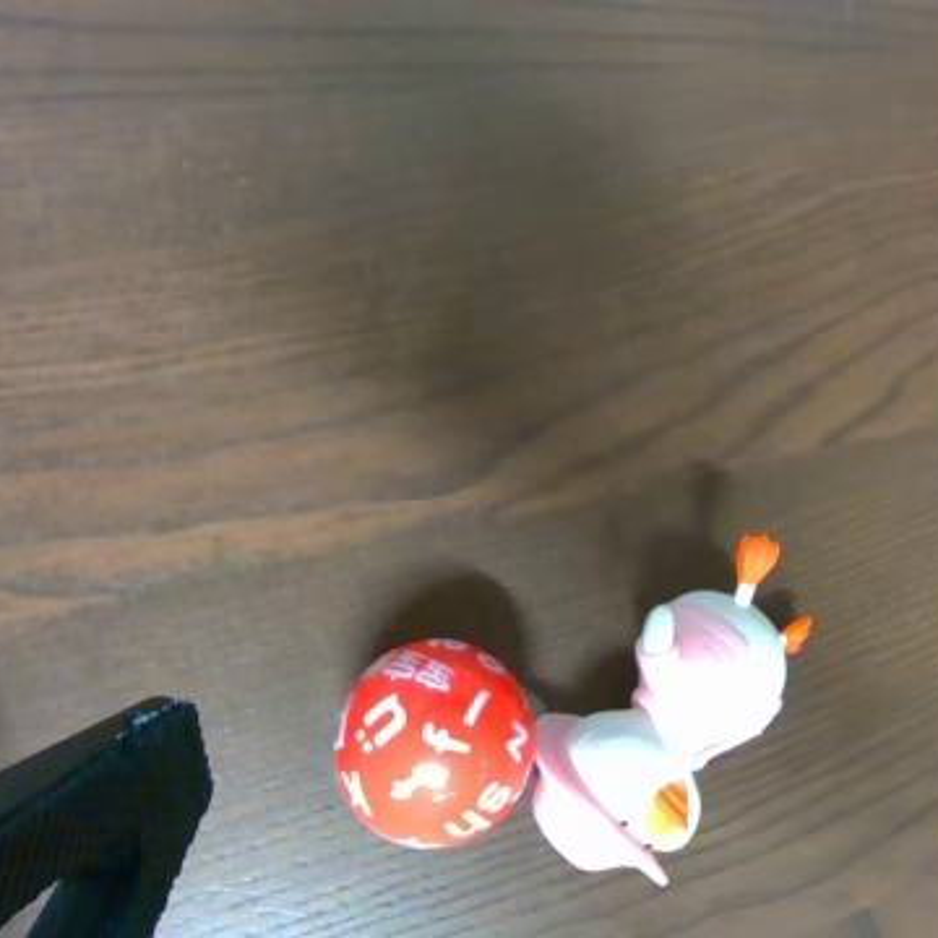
The red lettered ball has a width of 61 millimeters.
The camera's distance to the red lettered ball comes out to 247 millimeters.
